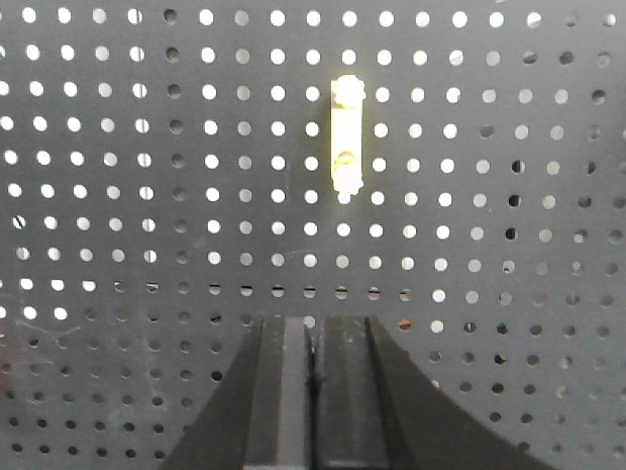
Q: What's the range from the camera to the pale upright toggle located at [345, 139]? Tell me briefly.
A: 8.7 inches.
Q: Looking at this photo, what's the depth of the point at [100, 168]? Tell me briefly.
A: It's 9.4 inches away.
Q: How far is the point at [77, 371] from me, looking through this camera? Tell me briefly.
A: About 10.5 inches.
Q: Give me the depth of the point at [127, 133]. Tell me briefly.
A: It's about 9.2 inches away.
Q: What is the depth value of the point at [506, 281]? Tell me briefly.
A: Roughly 9.6 inches.
